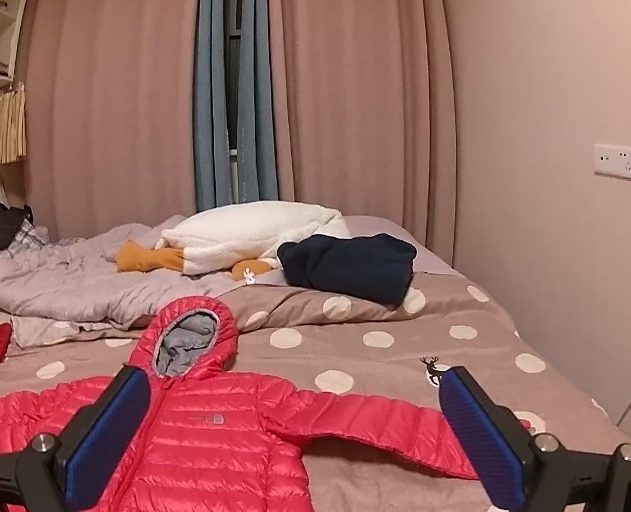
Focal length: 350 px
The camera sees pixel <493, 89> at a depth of 1.206 m.
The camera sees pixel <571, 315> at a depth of 0.895 m.
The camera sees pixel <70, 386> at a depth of 0.456 m.
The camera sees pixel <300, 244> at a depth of 0.842 m.
